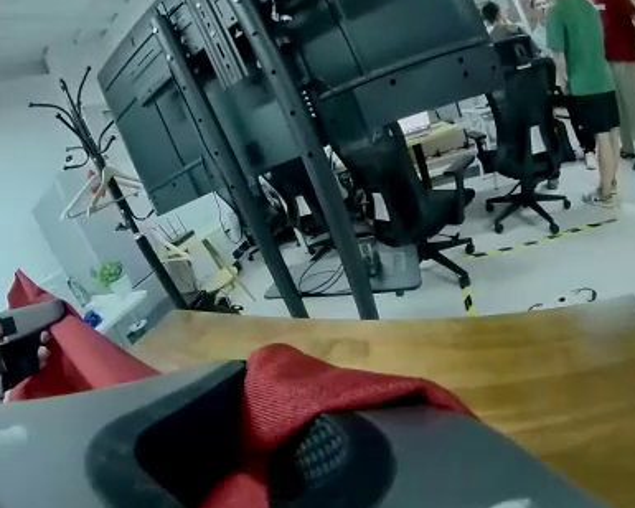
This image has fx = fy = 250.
I'd like the distance from the camera to the spot at <103, 202>. (Unit: m) No need to be exact. 0.68 meters.
How far does the camera sit from the spot at <404, 65>, in m? No need to be exact. 0.46 meters.
Distance of the spot at <187, 35> from the lens, in m? No need to be exact. 0.44 meters.
From where this photo was taken, how far away is the spot at <152, 258>, in m? No need to be exact. 0.89 meters.
The spot at <462, 76> or the spot at <432, 205>: which one is farther away from the camera? The spot at <432, 205>.
Next, the distance between the spot at <187, 35> and the spot at <432, 205>. (Unit: m) No need to be exact. 1.24 meters.
